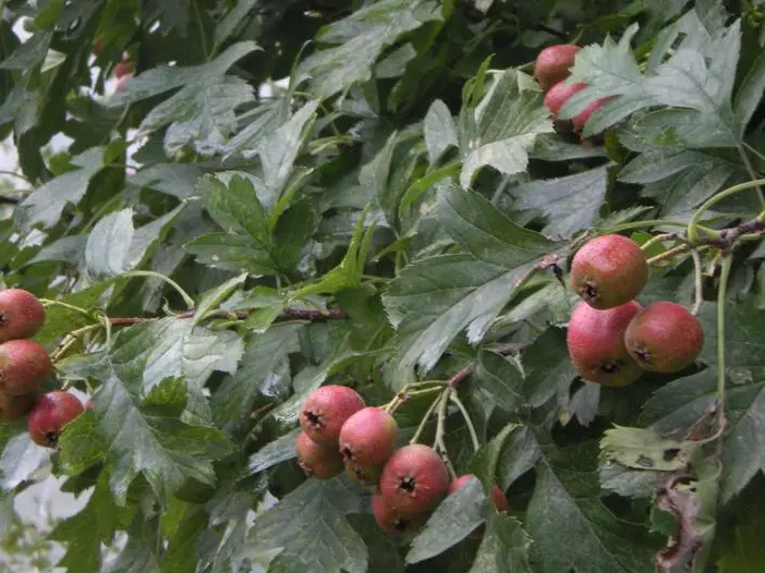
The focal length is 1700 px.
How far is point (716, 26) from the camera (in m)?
0.405
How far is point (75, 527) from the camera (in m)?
0.473
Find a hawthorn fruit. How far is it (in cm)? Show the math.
Position in the image: (603, 344)
Edge pixels: (585, 302), (612, 386)
Size in the image = sqrt((612 - 585)^2 + (386 - 302)^2) = 88 px
Actual size: about 1.8 cm
Depth = focal length * actual size / size in the image = 1700 * 1.8 / 88 = 34.8 cm
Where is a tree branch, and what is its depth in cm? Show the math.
Position in the image: (244, 315)
Edge pixels: (109, 319), (347, 315)
Size in the image = sqrt((347 - 109)^2 + (319 - 315)^2) = 238 px
Actual size: about 5.8 cm
Depth = focal length * actual size / size in the image = 1700 * 5.8 / 238 = 41.4 cm
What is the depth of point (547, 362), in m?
0.367
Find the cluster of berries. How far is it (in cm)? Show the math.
Position in the image: (375, 458)
Edge pixels: (303, 407), (506, 508)
Size in the image = sqrt((506 - 303)^2 + (508 - 407)^2) = 227 px
Actual size: about 4.8 cm
Depth = focal length * actual size / size in the image = 1700 * 4.8 / 227 = 35.9 cm
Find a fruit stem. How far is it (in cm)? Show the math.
Position in the image: (723, 328)
Edge pixels: (720, 405), (726, 255)
Size in the image = sqrt((726 - 720)^2 + (405 - 255)^2) = 150 px
Actual size: about 2.9 cm
Depth = focal length * actual size / size in the image = 1700 * 2.9 / 150 = 32.9 cm
